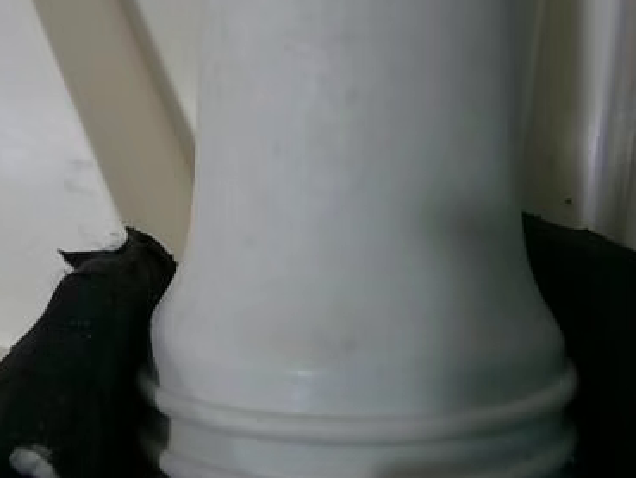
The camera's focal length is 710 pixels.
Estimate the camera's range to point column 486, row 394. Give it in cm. 6.6
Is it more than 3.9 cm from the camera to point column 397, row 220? yes
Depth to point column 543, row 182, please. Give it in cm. 11.0
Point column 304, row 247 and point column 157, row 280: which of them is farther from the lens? point column 157, row 280
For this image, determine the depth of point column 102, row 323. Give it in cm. 7.5
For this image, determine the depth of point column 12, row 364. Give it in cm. 7.0
